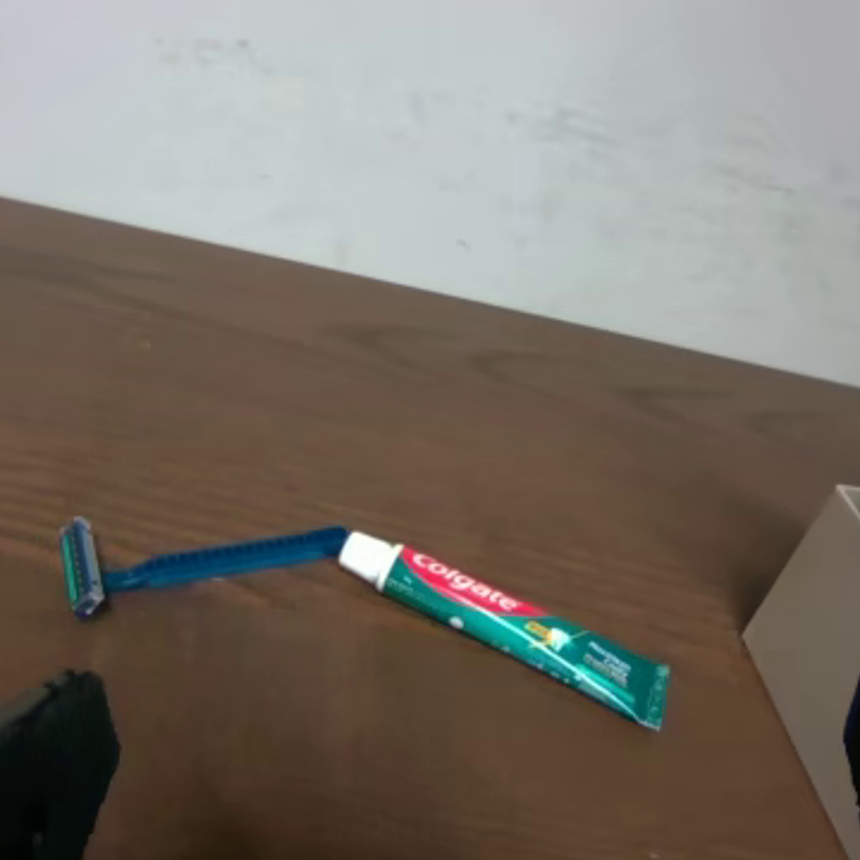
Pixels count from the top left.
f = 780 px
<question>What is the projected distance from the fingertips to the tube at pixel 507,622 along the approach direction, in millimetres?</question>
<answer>179 millimetres</answer>
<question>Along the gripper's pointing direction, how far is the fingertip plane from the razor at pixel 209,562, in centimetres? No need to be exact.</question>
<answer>19 centimetres</answer>
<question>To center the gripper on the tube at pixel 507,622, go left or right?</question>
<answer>right</answer>
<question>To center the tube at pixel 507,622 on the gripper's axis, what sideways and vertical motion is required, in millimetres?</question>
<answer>18 millimetres right / 136 millimetres down</answer>
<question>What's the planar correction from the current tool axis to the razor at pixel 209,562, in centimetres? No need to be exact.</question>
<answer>10 centimetres left / 12 centimetres down</answer>
